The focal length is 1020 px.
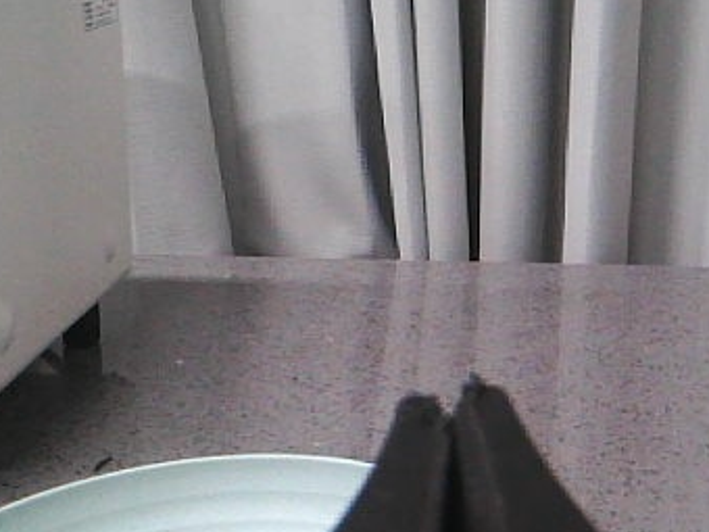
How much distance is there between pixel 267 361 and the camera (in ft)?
1.70

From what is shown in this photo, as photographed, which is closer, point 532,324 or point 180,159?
point 532,324

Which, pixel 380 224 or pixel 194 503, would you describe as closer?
pixel 194 503

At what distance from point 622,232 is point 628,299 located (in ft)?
0.34

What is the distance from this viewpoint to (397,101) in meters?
0.67

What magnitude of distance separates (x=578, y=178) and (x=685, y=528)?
355 millimetres

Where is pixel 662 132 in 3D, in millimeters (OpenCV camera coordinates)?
(212, -92, 684)

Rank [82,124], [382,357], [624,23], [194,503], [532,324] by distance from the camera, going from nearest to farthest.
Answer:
[194,503], [82,124], [382,357], [532,324], [624,23]

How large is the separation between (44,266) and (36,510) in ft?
0.44

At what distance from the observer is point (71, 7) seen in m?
0.45

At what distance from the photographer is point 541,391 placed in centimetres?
47.2

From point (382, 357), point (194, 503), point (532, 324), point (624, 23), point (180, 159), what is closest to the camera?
point (194, 503)

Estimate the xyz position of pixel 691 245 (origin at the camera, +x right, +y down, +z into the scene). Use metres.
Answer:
(0.235, -0.014, 0.695)

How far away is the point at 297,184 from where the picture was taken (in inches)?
28.44

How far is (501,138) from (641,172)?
0.10 meters

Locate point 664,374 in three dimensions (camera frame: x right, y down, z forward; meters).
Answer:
(0.151, 0.053, 0.490)

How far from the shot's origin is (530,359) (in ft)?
1.68

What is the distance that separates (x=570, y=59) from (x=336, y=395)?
32.1 centimetres

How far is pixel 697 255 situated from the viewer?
2.277 ft

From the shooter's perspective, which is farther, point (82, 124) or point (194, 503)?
point (82, 124)

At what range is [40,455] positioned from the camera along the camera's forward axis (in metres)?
0.42

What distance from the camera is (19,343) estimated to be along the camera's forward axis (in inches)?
16.58

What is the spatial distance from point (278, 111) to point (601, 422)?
0.36 m
